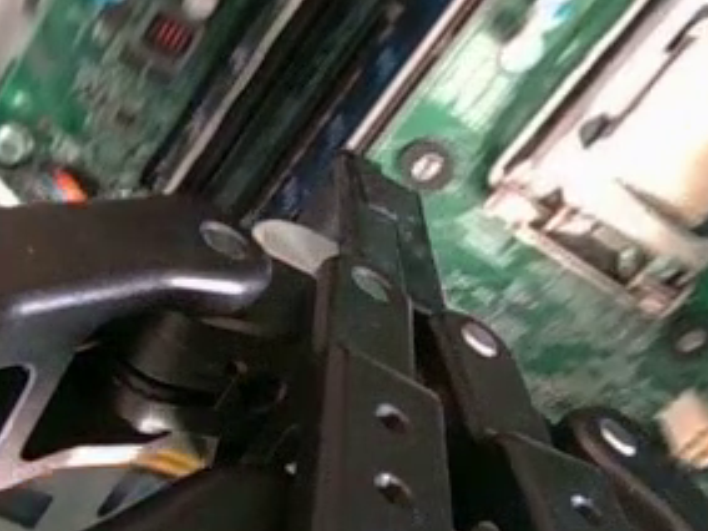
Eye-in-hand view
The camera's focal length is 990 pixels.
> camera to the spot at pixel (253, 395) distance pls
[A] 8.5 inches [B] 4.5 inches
[B] 4.5 inches
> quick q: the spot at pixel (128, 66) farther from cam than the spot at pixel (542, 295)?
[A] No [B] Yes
[A] No
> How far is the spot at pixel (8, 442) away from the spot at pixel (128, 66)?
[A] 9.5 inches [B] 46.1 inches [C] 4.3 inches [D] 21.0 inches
[C] 4.3 inches
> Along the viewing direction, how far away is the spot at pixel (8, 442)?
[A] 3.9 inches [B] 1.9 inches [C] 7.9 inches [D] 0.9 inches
[A] 3.9 inches
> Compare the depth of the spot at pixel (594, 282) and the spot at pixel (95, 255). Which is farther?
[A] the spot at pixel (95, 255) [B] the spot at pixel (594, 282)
[B] the spot at pixel (594, 282)
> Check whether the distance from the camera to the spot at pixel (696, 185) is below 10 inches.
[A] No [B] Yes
[B] Yes
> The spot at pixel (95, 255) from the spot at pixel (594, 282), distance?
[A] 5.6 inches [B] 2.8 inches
[A] 5.6 inches
